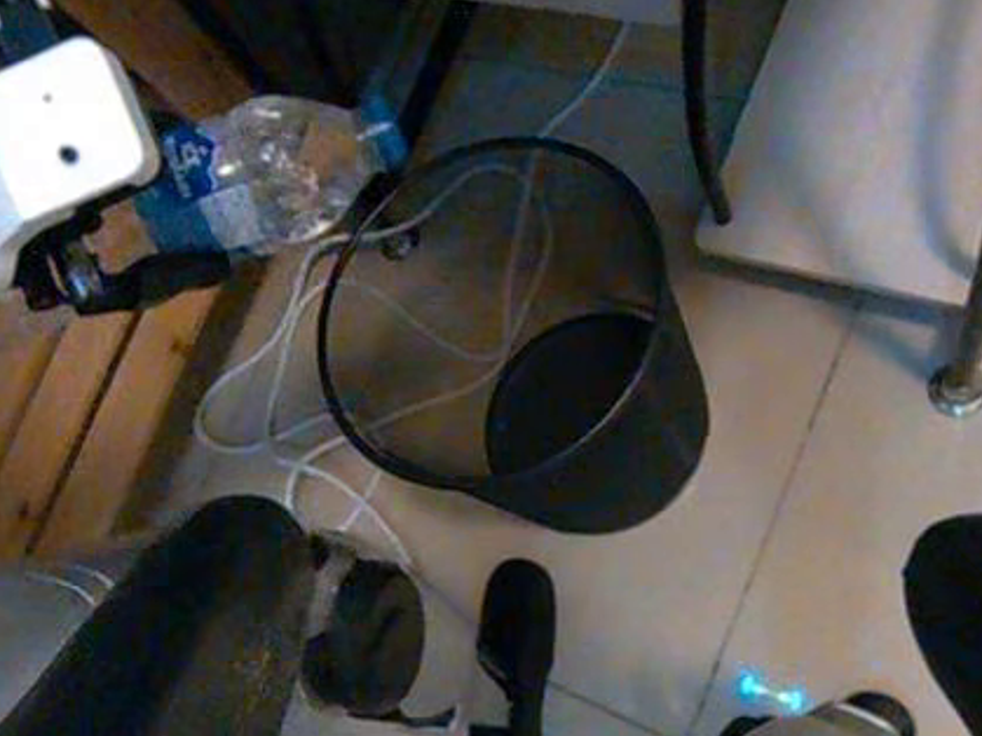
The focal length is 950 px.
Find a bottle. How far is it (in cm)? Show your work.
Position in the image: (258, 179)
Edge pixels: (259, 255), (268, 96)
Size in pixels = √((268 − 259)² + (255 − 96)²) = 159 px
Physical size ≈ 6.0 cm
Distance from the camera = focal length × physical size / size in pixels = 950 × 6.0 / 159 = 35.8 cm
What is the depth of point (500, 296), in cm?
81.3
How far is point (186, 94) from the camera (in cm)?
73.7
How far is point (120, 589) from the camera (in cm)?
8.1
